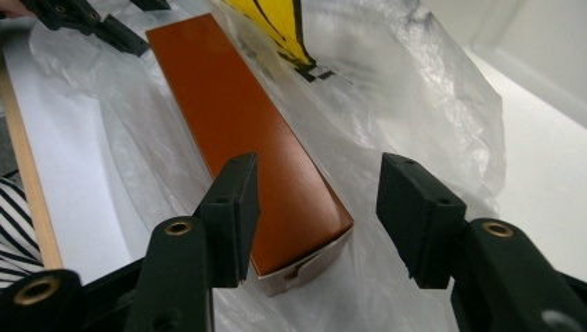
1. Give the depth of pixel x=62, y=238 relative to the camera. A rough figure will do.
Looks like 0.19 m.
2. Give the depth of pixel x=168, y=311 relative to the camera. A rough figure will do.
Looks like 0.05 m.
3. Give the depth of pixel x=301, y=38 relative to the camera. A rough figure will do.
Looks like 0.18 m.
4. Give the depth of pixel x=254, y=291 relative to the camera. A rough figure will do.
Looks like 0.17 m.
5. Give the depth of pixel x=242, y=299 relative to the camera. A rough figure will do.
Looks like 0.17 m.
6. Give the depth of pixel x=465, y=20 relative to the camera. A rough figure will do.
Looks like 0.27 m.
